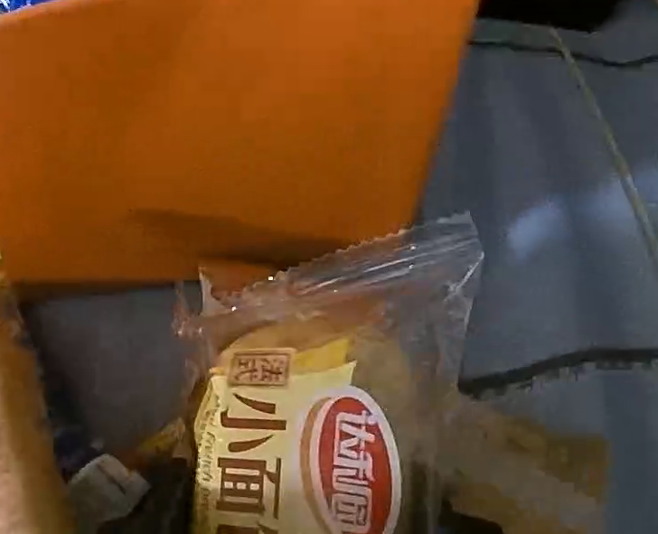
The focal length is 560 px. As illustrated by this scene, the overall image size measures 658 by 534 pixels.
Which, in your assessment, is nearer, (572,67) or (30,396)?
(30,396)

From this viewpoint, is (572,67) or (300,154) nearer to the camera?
(300,154)

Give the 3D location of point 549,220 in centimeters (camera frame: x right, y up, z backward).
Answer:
(8.6, 2.0, -20.6)

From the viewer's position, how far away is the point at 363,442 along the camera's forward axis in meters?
0.100

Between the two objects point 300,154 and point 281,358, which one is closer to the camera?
point 281,358

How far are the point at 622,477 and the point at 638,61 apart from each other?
21.9cm

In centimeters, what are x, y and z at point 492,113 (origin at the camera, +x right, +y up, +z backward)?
(7.2, 6.9, -23.3)

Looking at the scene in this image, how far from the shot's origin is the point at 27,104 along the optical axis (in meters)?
0.104

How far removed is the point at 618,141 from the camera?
0.232m

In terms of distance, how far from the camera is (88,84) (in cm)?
10.4

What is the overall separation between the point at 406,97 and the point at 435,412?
70 millimetres

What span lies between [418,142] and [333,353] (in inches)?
2.36

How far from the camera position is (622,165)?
8.82 inches

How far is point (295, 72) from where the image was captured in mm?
112

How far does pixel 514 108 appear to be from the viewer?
236mm

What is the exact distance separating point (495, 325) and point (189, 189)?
0.109 meters

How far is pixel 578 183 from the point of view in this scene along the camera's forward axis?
0.710 feet
